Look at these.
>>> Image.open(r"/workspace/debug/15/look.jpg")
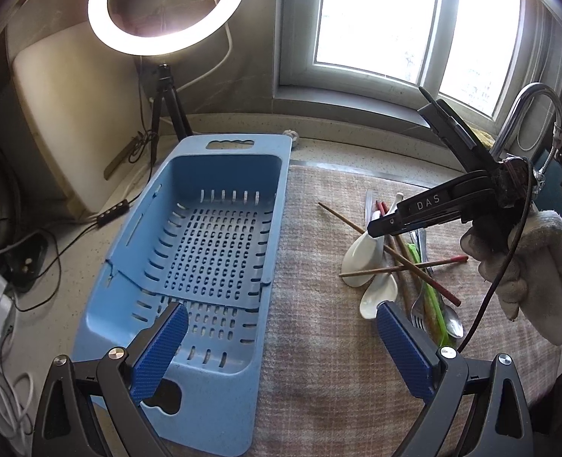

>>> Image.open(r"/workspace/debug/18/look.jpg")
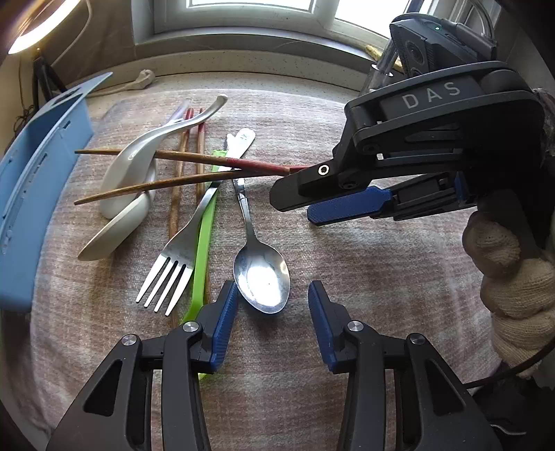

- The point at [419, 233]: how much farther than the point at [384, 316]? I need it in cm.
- The point at [419, 233] is 3.6 cm farther back.
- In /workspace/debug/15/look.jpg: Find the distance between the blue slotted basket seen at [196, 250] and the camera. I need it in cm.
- I'd say 29.0 cm.
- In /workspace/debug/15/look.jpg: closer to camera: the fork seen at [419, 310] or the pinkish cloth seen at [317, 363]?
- It's the pinkish cloth.
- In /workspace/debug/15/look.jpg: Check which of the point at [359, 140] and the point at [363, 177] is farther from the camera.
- The point at [359, 140], by depth.
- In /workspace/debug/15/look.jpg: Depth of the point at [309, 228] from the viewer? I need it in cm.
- I'd estimate 28.8 cm.
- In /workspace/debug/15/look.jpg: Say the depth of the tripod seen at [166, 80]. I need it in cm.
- That's 30.3 cm.
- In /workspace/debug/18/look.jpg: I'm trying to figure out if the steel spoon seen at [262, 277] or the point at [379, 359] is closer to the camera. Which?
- The closer one is the point at [379, 359].
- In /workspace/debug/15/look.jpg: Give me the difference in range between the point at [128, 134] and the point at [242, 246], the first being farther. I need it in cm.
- That's about 9.7 cm.
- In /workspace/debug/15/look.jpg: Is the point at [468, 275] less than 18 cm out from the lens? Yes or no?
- no
